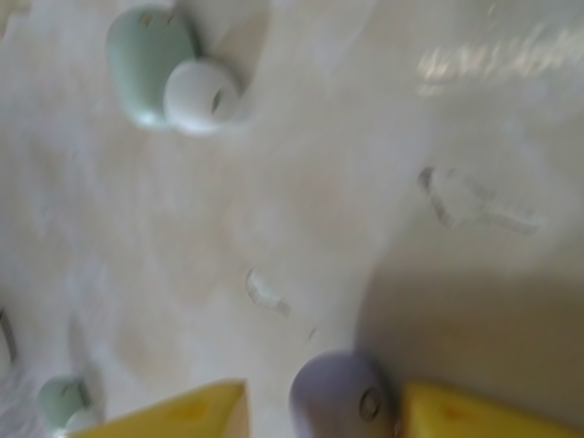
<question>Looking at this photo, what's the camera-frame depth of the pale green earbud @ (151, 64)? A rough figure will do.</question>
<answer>Close to 0.10 metres.</answer>
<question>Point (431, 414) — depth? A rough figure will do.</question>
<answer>Depth: 0.08 metres.</answer>
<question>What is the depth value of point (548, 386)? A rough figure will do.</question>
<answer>Depth: 0.07 metres.</answer>
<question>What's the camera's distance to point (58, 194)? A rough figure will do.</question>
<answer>Depth: 0.18 metres.</answer>
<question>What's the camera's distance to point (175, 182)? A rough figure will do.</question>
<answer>Approximately 0.13 metres.</answer>
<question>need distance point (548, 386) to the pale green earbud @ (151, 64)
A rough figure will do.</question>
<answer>approx 0.08 metres</answer>
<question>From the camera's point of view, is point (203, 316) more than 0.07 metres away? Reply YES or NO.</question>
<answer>YES</answer>
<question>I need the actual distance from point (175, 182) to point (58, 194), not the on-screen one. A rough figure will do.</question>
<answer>That's roughly 0.07 metres.</answer>
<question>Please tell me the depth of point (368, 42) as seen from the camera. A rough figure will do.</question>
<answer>It's about 0.08 metres away.</answer>
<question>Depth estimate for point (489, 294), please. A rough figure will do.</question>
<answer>Roughly 0.08 metres from the viewpoint.</answer>
